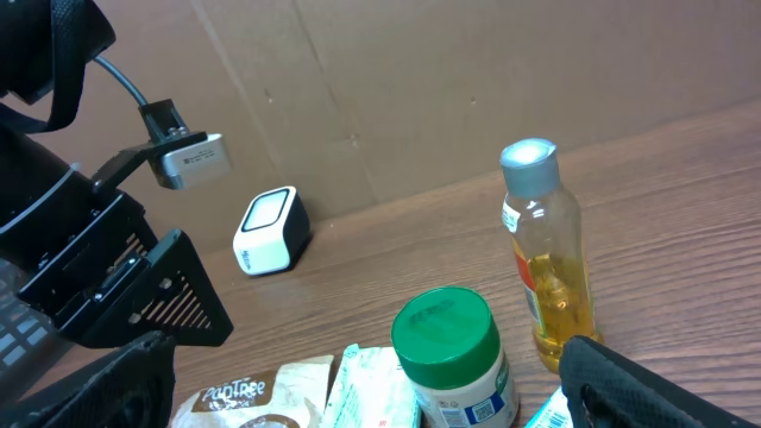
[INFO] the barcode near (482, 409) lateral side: right
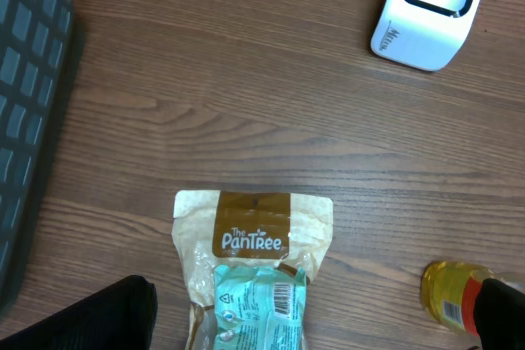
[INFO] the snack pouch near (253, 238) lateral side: left
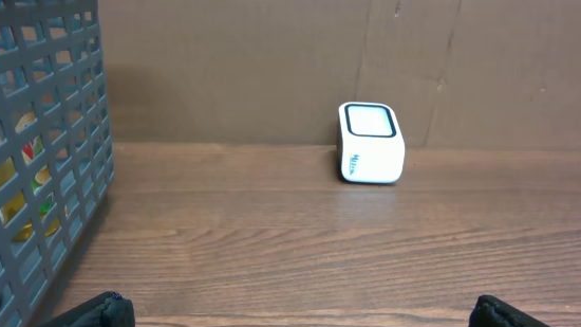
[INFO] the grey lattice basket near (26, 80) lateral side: left
